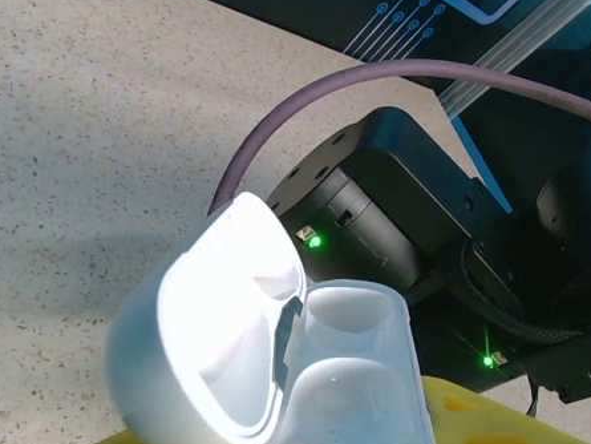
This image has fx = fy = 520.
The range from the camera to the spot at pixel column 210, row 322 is 6 cm.
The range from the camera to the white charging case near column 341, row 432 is 6 cm.
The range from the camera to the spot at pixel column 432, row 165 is 18 cm.
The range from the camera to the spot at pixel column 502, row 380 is 20 cm.
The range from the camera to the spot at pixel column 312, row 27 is 70 cm.
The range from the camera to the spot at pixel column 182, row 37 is 54 cm.
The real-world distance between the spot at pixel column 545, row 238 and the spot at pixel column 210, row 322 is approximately 16 cm.
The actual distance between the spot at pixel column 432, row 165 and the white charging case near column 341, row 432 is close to 14 cm.
